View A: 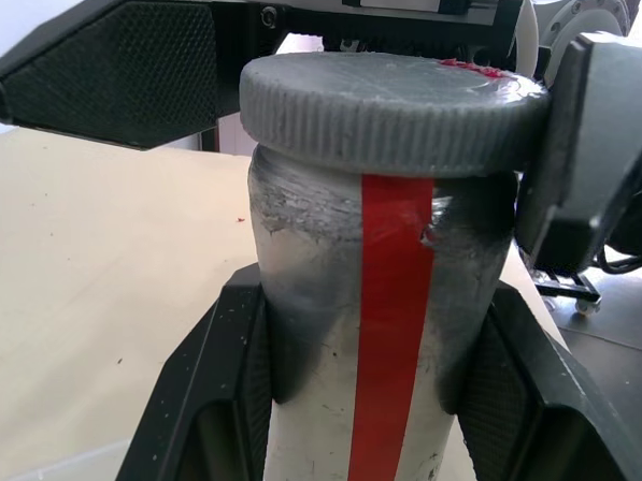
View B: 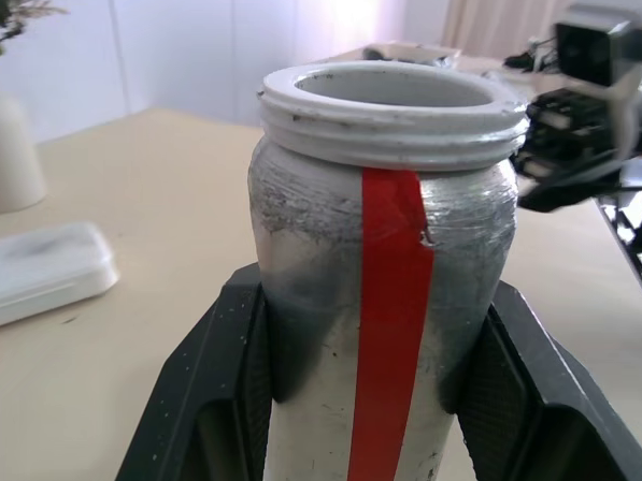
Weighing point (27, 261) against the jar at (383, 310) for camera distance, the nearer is the jar at (383, 310).
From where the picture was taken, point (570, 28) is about 22.1 cm away.
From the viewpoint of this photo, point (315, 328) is 6.6 cm away.
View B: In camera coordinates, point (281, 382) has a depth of 7.9 cm.
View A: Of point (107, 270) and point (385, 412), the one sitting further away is point (107, 270).
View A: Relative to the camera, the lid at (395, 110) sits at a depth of 5.2 cm.
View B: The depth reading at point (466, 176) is 6.0 cm.
